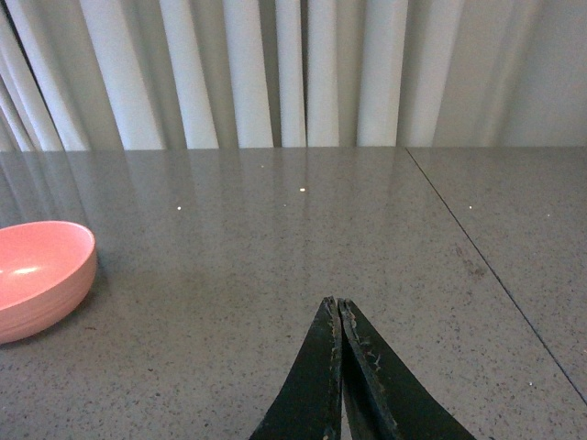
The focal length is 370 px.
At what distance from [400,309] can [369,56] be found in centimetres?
48.3

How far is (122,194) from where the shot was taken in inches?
20.74

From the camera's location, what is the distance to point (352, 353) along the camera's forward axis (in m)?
0.077

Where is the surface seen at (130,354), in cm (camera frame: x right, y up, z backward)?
(-12.4, -9.9, -27.6)

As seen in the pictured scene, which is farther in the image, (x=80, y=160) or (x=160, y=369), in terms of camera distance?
(x=80, y=160)

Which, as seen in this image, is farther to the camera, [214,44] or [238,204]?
[214,44]

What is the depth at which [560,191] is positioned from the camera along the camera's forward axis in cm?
52.5

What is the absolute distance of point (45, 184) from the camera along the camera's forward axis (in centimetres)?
55.5

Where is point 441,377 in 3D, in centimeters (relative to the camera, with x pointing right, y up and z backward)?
(10.4, -10.8, -25.6)

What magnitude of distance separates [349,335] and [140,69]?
672 millimetres

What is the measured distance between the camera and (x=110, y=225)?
17.75 inches

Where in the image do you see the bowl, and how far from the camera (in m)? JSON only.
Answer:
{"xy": [37, 276], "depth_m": 0.338}

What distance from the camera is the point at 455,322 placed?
302mm

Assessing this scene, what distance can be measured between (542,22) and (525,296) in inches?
21.57

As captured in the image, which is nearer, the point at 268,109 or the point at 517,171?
the point at 517,171

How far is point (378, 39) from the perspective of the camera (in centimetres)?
60.9

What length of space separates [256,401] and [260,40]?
563 mm

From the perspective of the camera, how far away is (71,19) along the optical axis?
1.930 ft
